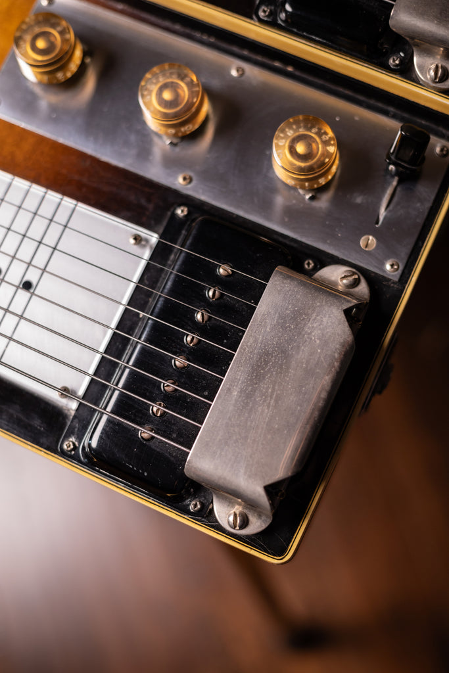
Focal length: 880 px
Q1. Tell me the distance from the viewpoint to the gold speed knob seen at (305,152).
a) 32.7 centimetres b) 69.8 centimetres c) 149.2 centimetres d) 318.7 centimetres
A1. a

Q2. What's the distance from my viewpoint to the surface at (177,243)?
a) 19.0 centimetres b) 5.9 centimetres c) 10.6 centimetres d) 34.0 centimetres
A2. d

Q3. which one is more distant the chrome pickup cover seen at (276,392) or the surface at (344,76)
a) the surface at (344,76) b) the chrome pickup cover seen at (276,392)
A3. a

Q4. What's the camera depth reading for the black toggle switch?
a) 18.6 centimetres b) 32.3 centimetres c) 55.9 centimetres d) 10.8 centimetres
A4. b

Q5. Determine whether the surface at (146,44) is positioned at a distance of less than 50 centimetres from the camera.
a) No b) Yes
A5. b

Q6. The surface at (342,266) is how far from the camera?
a) 71.4 centimetres b) 32.7 centimetres
A6. b

Q7. Please determine how far apart the surface at (177,243) and the black toggle switch seen at (407,151) are.
a) 4.7 centimetres b) 9.3 centimetres
A7. b

